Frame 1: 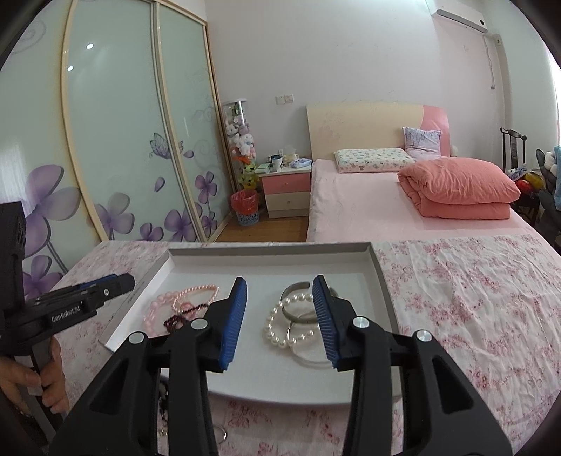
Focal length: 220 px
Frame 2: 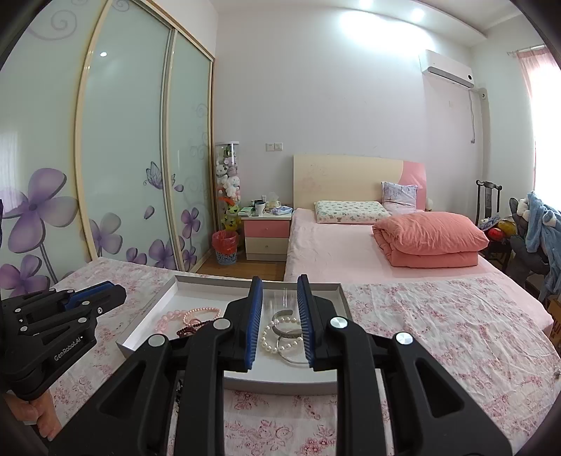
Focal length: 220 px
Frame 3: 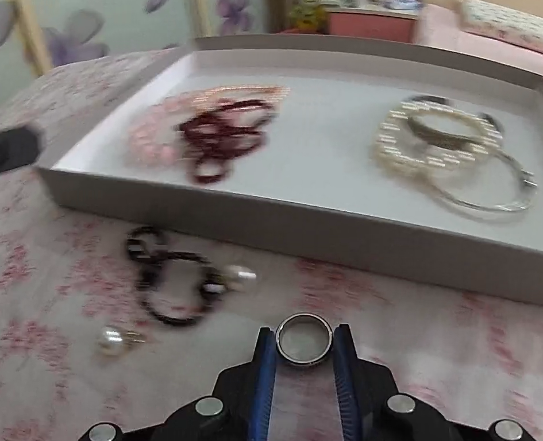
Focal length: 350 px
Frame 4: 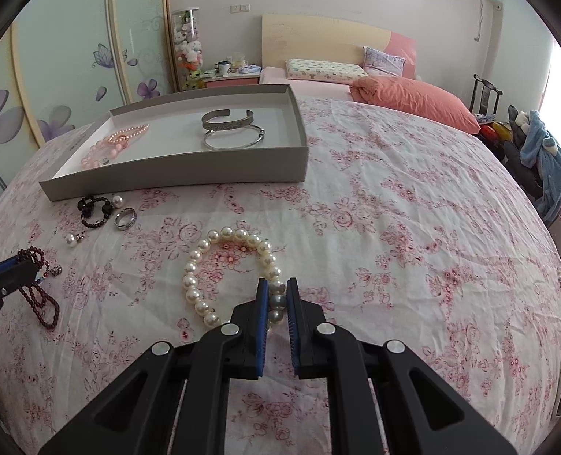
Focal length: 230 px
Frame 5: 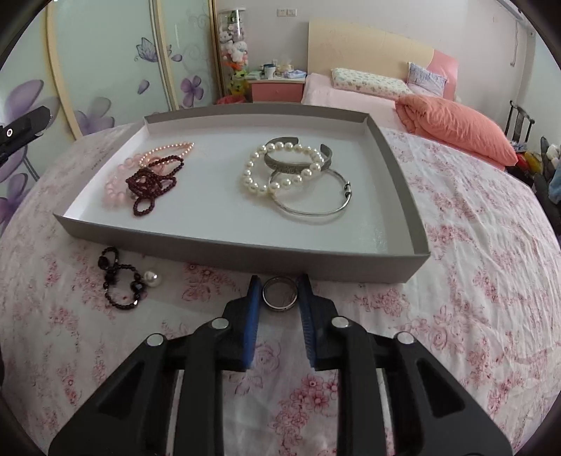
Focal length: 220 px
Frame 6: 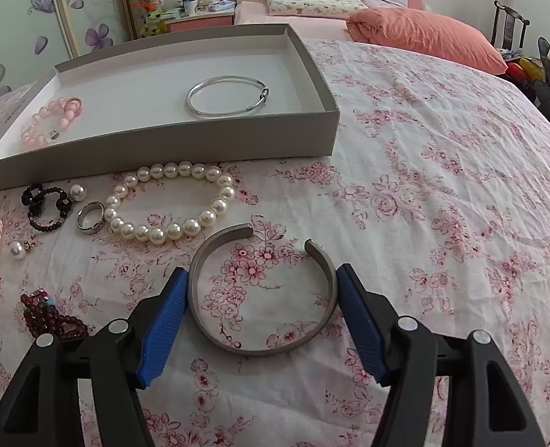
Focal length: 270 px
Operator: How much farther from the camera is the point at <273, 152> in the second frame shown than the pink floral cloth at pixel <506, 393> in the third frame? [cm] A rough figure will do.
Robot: 206 cm
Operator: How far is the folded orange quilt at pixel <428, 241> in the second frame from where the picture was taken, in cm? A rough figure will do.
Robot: 96 cm
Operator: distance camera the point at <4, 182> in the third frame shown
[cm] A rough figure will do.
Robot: 25 cm
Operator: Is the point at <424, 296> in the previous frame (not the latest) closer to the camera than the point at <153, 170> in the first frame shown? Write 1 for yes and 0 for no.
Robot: 1
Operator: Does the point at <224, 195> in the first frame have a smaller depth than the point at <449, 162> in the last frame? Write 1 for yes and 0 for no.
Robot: 0
